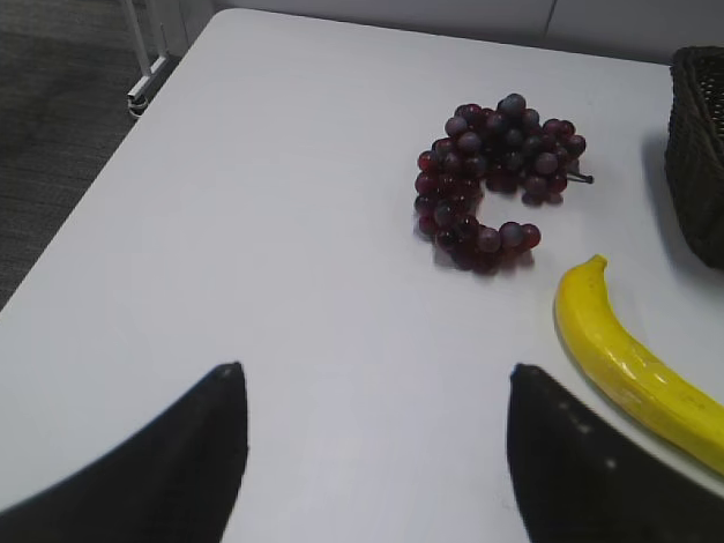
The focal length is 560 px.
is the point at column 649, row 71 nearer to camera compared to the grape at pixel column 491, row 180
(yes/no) no
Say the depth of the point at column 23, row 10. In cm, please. 208.0 centimetres
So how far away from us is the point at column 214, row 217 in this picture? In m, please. 0.476 metres
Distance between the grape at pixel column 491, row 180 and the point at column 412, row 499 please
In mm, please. 292 millimetres
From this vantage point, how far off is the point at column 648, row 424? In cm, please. 34.9 centimetres
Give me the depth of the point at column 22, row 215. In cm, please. 142.5 centimetres
